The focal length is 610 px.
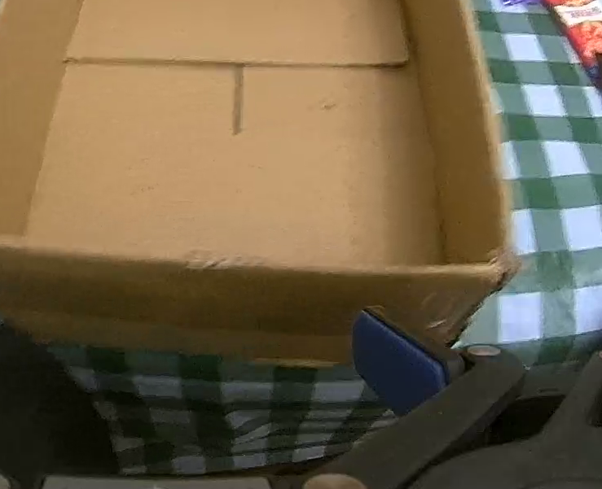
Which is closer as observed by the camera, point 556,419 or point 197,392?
point 556,419

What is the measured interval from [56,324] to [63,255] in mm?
110

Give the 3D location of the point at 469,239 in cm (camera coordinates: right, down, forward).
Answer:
(9.1, -0.1, 31.6)

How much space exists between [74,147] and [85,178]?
27 millimetres

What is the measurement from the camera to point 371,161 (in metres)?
0.40

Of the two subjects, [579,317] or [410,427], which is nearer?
[410,427]

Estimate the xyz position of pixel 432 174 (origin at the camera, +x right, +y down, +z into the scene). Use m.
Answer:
(0.089, -0.044, 0.395)

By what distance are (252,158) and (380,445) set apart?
13.19 inches

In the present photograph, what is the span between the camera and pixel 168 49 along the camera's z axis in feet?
1.41

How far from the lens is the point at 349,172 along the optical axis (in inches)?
15.61

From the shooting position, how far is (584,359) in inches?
15.66

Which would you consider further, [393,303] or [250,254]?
[250,254]

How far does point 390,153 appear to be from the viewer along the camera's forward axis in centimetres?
40.2

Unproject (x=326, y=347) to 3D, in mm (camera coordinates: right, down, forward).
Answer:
(16, 59, 348)

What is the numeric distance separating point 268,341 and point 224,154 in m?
0.13

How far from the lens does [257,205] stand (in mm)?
383

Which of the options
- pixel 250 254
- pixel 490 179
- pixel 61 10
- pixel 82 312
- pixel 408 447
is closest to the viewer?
pixel 408 447

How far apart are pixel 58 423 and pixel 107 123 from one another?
0.21 meters

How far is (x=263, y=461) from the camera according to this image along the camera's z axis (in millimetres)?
591

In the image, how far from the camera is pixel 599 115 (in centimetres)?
45.2

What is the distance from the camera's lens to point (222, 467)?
58.9 centimetres

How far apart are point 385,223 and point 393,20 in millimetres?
175

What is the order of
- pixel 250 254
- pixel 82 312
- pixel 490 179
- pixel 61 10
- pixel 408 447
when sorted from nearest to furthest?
1. pixel 408 447
2. pixel 490 179
3. pixel 82 312
4. pixel 250 254
5. pixel 61 10
